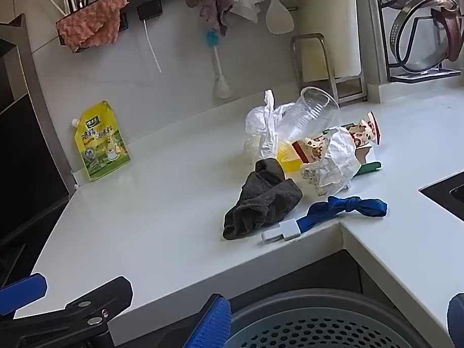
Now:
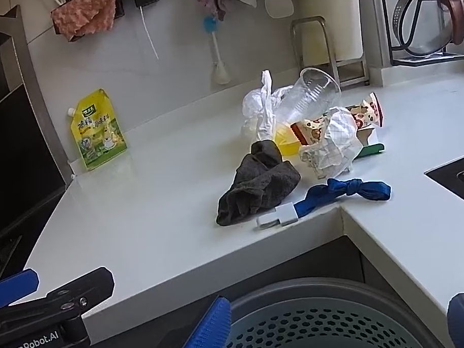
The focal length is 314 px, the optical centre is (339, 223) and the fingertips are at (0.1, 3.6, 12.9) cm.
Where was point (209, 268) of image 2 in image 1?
[216, 280]
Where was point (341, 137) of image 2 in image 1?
[341, 156]
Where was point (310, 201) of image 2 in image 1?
[312, 217]
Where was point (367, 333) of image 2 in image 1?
[364, 341]
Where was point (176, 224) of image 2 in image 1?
[183, 237]
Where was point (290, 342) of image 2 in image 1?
out of view
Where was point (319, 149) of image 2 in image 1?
[320, 168]
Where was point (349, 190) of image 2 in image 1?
[348, 207]
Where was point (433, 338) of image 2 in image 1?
[427, 345]
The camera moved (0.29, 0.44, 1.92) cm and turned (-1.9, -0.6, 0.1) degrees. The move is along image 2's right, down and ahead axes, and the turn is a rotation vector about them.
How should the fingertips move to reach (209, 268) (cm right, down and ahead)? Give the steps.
In image 1: (216, 280)
Lens distortion: significant, but it mostly cancels in the depth
Corrected for the turn = (216, 280) rotated by (1.9, 0.6, -0.1) degrees = (221, 269)
Disparity in x = 221 - 209 = 12 px
Pixels from centre = 221 - 339 = -118 px
Depth = (focal length * move right - pixels from centre * move ahead) / disparity = (314 * 0.29 - (-118) * 1.92) / 12 = (91.06 - (-226.56)) / 12 = 317.62 / 12 = 26.5 cm
Right of the camera: about -11.7 cm
Down from the camera: about 4.1 cm
From the fingertips = (right, down, depth) - fingertips = (-11.7, 4.1, 26.5) - (0.1, 3.6, 12.9) = (-11.8, 0.5, 13.6) cm
Between the fingers? no
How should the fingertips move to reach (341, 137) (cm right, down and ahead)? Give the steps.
In image 1: (341, 156)
Lens distortion: small
Corrected for the turn = (341, 156) rotated by (1.9, 0.6, -0.1) degrees = (344, 145)
Disparity in y = 145 - 137 = 8 px, too small to triangulate
Depth by eye: about 31.2 cm
Right of the camera: about 0.3 cm
Down from the camera: about -8.8 cm
From the fingertips = (right, down, depth) - fingertips = (0.3, -8.8, 31.2) - (0.1, 3.6, 12.9) = (0.2, -12.4, 18.3) cm
Between the fingers? no
